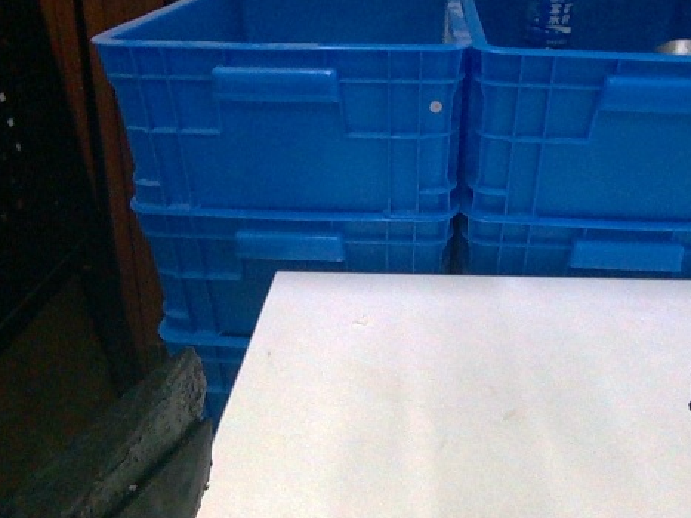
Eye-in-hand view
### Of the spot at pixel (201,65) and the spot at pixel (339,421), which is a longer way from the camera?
That would be the spot at pixel (201,65).

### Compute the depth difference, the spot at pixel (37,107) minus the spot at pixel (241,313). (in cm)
27.1 centimetres, approximately.

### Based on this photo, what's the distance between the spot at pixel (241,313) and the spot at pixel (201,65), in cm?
About 25.7 centimetres apart.

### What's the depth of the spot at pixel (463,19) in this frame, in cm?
Roughly 56.3 centimetres.

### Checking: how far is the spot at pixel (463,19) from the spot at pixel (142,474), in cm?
About 56.6 centimetres, straight-line.

